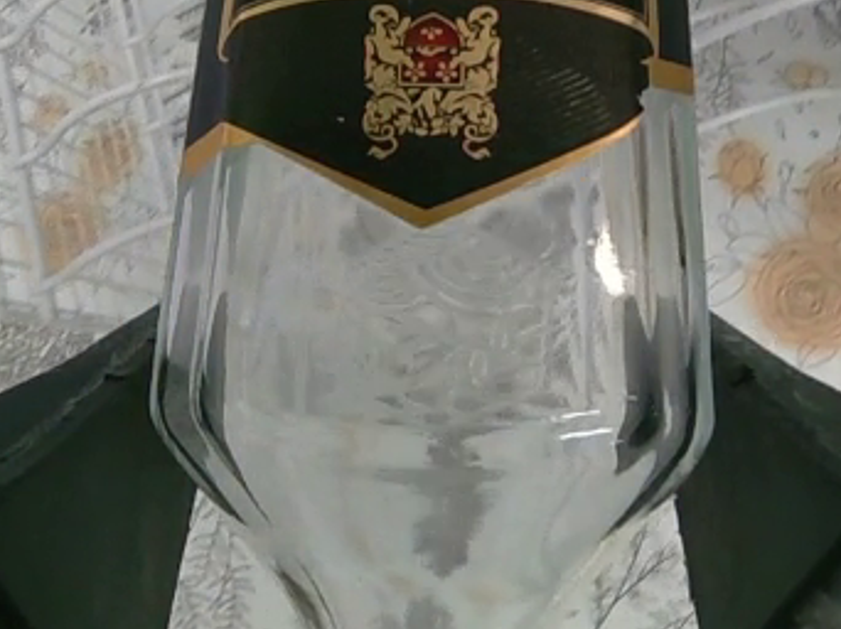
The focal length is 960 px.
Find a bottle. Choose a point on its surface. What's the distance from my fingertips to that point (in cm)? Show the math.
Where the fingertips would meet: pixel (433, 310), depth ≈ 14.9 cm
Bottle: pixel (434, 359), depth ≈ 10.6 cm
Forward = object depth - fingertip depth = 10.6 - 14.9 = -4.3 cm
Right of the fingertips ≈ 0.1 cm
Down from the fingertips ≈ 0.0 cm
Total distance = sqrt(forward^2 + right^2 + down^2) = sqrt((-4.3)^2 + 0.1^2 + 0.0^2) = 4.3 cm
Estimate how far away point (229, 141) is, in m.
0.114
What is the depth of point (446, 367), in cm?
10.6
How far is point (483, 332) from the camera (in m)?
0.107
